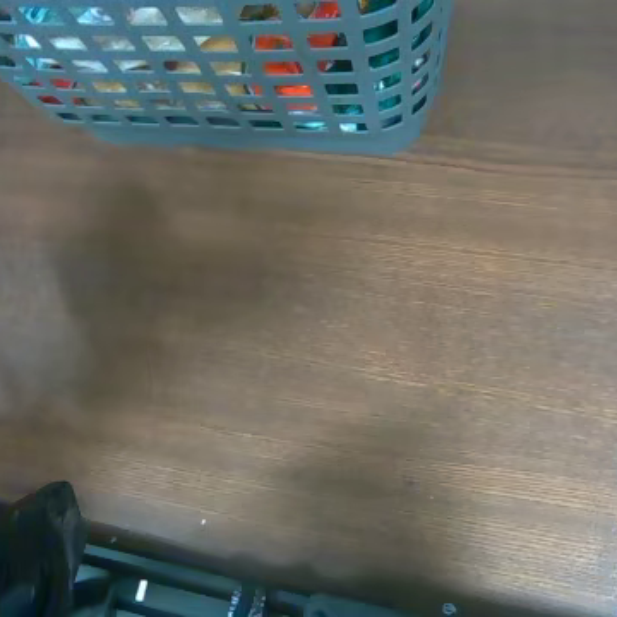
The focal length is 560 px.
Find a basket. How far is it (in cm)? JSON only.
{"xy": [237, 74], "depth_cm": 37.6}
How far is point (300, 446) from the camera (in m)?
0.391
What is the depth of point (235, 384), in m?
0.416
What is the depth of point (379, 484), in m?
0.374
